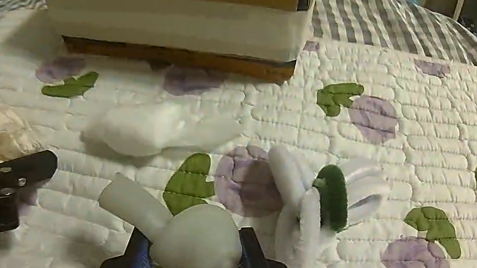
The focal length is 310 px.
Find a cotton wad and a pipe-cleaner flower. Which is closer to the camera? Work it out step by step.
Cotton wad: pixel (145, 132), depth ≈ 17.2 cm
Pipe-cleaner flower: pixel (319, 199), depth ≈ 14.2 cm
Compare the depths: 14.2 < 17.2
Answer: pipe-cleaner flower
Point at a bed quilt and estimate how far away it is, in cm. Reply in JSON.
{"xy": [417, 143], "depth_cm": 18.6}
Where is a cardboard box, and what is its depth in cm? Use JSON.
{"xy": [180, 0], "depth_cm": 18.3}
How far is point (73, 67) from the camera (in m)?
0.244
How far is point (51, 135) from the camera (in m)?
0.204
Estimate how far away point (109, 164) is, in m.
0.190
